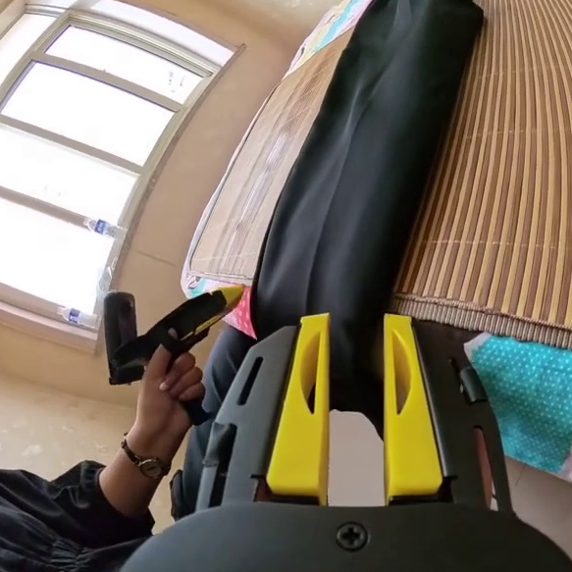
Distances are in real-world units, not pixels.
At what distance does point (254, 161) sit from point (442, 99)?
1.868 ft

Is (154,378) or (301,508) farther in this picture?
(154,378)

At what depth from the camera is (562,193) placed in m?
0.09

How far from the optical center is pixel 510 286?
100mm

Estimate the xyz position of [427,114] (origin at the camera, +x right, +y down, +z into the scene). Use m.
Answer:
(0.097, -0.135, 0.169)

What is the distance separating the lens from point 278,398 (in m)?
0.08

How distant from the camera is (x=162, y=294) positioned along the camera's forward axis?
135.6 centimetres

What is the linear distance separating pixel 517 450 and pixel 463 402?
0.08 m

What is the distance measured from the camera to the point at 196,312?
0.29 m

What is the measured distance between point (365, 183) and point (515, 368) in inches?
5.98

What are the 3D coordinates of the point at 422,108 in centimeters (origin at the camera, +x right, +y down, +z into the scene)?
(9.4, -14.0, 17.0)

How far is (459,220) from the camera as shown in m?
0.14

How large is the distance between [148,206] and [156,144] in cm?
43.5

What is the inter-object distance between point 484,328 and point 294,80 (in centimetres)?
93.1

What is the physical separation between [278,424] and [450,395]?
0.173ft

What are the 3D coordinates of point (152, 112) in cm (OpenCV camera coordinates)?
(-82.9, -101.9, 139.7)

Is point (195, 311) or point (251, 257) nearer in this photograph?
point (195, 311)

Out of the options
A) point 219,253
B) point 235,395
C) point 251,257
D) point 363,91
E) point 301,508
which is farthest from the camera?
point 219,253

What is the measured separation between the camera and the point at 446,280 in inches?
5.20

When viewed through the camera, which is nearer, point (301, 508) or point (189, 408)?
point (301, 508)

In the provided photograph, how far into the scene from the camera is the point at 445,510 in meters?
0.04

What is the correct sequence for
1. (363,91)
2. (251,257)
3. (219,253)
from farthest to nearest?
(219,253) → (251,257) → (363,91)

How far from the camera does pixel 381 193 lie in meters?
0.17
